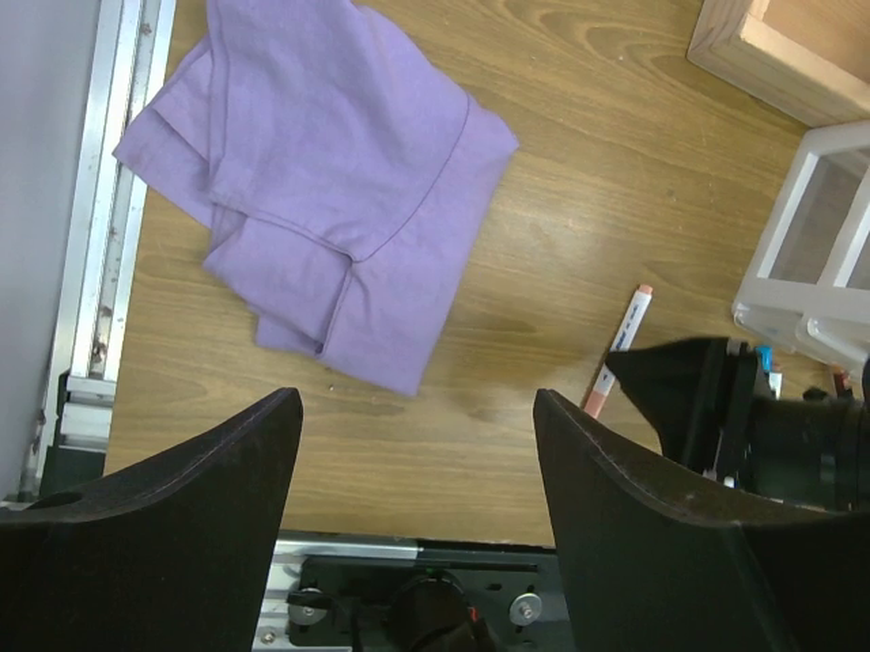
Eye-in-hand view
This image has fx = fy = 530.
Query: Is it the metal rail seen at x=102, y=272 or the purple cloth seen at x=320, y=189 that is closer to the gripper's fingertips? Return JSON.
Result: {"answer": "purple cloth"}
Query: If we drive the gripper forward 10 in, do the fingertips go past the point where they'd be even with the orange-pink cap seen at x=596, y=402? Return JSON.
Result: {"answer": true}
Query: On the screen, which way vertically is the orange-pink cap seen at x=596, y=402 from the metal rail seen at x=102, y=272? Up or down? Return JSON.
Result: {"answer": "down"}
